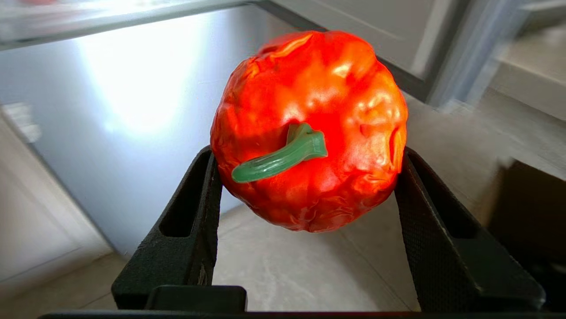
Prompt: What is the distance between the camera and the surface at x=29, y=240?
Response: Somewhere near 84.0 centimeters.

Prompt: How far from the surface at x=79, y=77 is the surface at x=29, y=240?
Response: Around 57.9 centimeters.

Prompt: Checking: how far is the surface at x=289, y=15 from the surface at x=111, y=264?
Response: approx 104.3 centimeters

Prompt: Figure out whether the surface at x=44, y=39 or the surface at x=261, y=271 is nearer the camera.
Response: The surface at x=44, y=39 is closer.

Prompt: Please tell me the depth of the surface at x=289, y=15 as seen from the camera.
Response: Depth: 54.1 centimeters.

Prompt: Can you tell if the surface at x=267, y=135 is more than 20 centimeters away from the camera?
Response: no

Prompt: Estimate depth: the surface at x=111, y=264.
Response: Depth: 103.4 centimeters.

